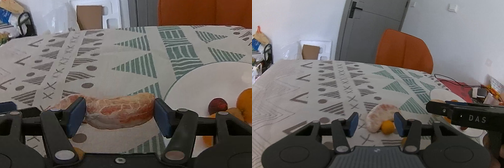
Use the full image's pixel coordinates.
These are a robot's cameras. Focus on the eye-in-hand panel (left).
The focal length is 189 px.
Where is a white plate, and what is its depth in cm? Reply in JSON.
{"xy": [203, 81], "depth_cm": 23.1}
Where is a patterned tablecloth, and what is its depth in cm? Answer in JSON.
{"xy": [115, 45], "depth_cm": 39.2}
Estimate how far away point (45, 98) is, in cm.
27.3
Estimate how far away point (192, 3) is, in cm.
62.2
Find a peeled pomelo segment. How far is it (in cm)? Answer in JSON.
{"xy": [119, 110], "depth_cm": 12.0}
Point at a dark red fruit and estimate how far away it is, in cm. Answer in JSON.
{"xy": [217, 105], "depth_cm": 20.0}
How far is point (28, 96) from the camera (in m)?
0.277
